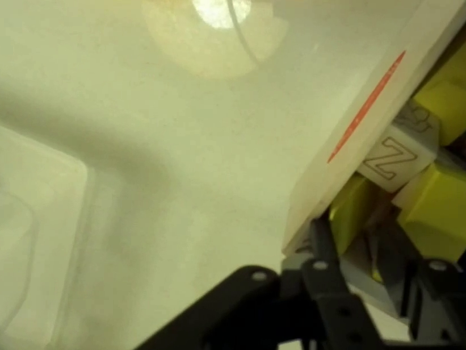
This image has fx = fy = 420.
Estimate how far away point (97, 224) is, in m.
0.249
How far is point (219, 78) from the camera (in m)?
0.206
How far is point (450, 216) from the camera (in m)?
0.173
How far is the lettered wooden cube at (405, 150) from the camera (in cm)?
17.7
